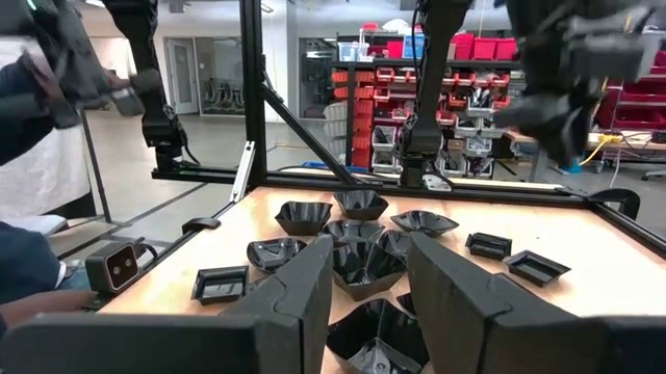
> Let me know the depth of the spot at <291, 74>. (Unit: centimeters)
501
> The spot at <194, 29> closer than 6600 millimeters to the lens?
yep
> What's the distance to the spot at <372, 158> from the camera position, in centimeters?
295
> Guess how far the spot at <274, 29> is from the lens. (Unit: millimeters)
4903
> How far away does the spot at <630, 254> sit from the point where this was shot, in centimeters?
52
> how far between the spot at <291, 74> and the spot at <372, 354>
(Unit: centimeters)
509
